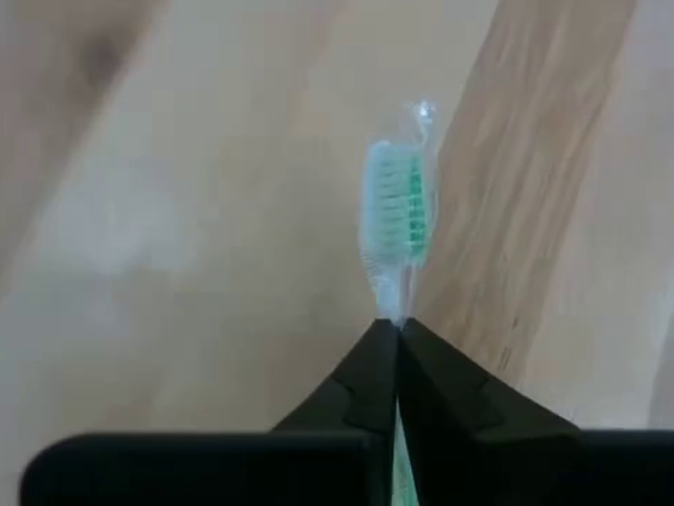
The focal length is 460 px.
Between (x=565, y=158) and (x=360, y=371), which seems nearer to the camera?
(x=360, y=371)

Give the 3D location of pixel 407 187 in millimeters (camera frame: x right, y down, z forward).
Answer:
(18, -17, 116)

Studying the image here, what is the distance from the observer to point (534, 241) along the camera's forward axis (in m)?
0.138

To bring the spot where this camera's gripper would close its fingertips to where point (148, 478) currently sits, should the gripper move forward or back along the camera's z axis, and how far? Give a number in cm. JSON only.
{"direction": "back", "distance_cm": 7.3}

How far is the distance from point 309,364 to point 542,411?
69 mm

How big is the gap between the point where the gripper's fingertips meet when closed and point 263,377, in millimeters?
37

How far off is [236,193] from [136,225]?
0.087 ft

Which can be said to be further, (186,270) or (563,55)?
(563,55)

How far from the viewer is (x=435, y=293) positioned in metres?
0.130

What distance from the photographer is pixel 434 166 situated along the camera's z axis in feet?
0.445

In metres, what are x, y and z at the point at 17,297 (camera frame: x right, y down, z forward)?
(-0.077, 0.011, 0.111)

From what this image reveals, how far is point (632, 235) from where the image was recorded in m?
0.145

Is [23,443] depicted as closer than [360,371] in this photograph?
No

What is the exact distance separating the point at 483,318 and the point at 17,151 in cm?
13.2

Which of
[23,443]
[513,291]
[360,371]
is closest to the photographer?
[360,371]

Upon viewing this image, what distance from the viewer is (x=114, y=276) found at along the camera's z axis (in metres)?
0.116

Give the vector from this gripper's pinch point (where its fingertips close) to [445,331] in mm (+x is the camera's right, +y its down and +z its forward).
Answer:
(16, 2, 20)

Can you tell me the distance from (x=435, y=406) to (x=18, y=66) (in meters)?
0.131

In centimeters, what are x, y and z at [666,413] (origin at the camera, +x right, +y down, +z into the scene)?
(10.4, 5.1, 13.7)

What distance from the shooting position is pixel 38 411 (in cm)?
10.8

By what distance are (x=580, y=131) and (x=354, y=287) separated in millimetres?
94

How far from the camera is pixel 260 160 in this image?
127mm

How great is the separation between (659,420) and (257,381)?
124 mm

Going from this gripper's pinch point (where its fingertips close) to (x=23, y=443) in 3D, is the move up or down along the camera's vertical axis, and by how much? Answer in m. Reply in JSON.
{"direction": "down", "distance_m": 0.024}

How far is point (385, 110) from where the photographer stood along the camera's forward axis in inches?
5.36

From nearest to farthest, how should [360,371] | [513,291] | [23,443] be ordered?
1. [360,371]
2. [23,443]
3. [513,291]

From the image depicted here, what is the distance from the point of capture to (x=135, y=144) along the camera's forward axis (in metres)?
0.122
